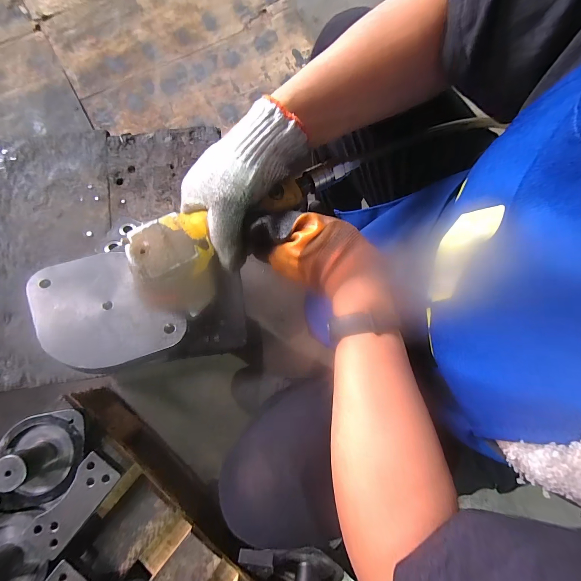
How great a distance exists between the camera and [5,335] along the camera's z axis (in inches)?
14.67

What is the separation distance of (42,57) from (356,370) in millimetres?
1025

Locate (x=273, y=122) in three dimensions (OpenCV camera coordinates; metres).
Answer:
(-0.013, -0.130, 0.224)

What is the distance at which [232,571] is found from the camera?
495 mm

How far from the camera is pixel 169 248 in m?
0.24

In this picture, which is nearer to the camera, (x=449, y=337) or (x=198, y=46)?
(x=449, y=337)

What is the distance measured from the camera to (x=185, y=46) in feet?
2.36

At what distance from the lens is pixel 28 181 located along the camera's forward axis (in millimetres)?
426

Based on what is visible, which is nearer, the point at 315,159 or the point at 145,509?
the point at 315,159

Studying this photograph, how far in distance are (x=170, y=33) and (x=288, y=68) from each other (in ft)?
0.98

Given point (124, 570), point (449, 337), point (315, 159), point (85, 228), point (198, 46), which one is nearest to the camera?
point (449, 337)

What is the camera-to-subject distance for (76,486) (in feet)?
1.49

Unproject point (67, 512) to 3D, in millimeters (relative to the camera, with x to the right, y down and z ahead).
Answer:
(-344, 344, 446)

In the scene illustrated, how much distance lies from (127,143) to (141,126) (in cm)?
29.6

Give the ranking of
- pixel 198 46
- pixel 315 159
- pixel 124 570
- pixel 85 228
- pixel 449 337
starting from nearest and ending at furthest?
pixel 449 337 < pixel 315 159 < pixel 85 228 < pixel 124 570 < pixel 198 46

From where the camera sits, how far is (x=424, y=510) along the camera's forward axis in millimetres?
180

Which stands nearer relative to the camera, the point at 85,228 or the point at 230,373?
the point at 85,228

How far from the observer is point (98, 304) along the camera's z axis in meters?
0.31

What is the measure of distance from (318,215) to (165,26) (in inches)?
32.78

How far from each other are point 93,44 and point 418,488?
1.05 m

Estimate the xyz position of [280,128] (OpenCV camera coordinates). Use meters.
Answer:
(-0.008, -0.127, 0.226)

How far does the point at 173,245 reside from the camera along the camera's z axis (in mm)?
239

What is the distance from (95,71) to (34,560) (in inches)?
39.24
